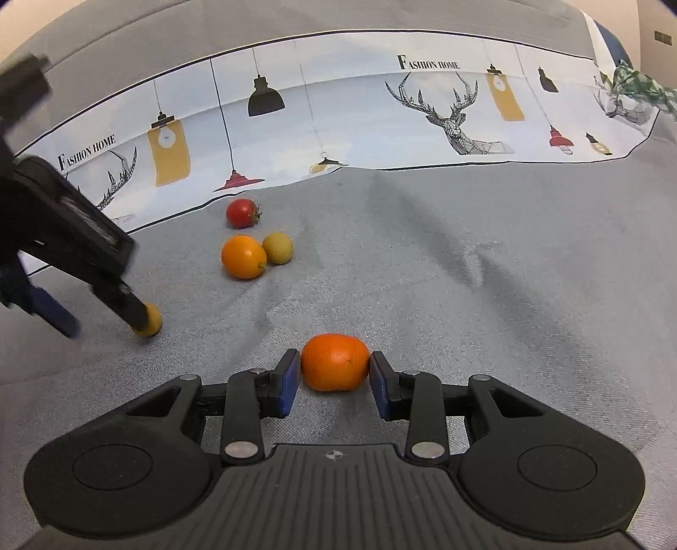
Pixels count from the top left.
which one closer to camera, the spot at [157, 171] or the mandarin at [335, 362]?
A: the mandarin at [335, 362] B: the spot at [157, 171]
A
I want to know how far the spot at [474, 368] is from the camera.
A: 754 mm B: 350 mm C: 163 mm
C
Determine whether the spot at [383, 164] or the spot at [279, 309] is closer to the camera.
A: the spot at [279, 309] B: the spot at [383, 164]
A
